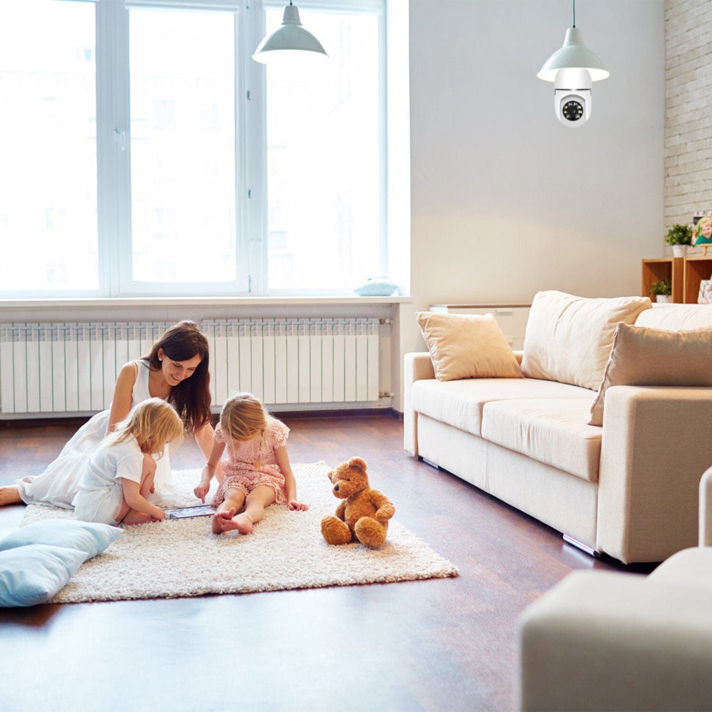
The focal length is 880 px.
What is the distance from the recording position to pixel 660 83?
6.04 m

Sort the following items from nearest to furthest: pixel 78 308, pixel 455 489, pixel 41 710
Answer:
pixel 41 710 < pixel 455 489 < pixel 78 308

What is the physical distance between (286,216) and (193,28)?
136 centimetres

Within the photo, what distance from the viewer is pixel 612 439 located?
103 inches

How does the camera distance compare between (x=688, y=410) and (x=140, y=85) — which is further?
(x=140, y=85)

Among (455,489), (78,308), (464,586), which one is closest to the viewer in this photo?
(464,586)

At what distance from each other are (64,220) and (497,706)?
4722 millimetres

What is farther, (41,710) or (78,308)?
(78,308)

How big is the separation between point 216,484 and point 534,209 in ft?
10.3

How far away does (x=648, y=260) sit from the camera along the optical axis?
18.1ft

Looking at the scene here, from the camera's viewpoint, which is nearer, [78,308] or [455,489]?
[455,489]

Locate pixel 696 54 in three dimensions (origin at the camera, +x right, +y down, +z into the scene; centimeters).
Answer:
(219, -194, 565)

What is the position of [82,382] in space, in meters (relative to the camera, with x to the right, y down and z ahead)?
(-1.71, 0.16, 5.48)

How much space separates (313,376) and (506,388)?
215 cm

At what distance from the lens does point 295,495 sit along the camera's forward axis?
3.34 m

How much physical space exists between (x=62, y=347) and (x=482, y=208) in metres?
2.83

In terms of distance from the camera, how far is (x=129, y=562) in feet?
8.73

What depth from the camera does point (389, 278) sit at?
6023 mm

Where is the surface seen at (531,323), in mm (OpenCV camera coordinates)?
(887, -167, 4441)

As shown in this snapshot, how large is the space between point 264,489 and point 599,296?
3.63m

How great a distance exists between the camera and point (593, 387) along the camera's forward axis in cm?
386

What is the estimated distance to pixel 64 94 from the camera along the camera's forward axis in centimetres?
562

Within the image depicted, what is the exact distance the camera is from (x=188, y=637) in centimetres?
210
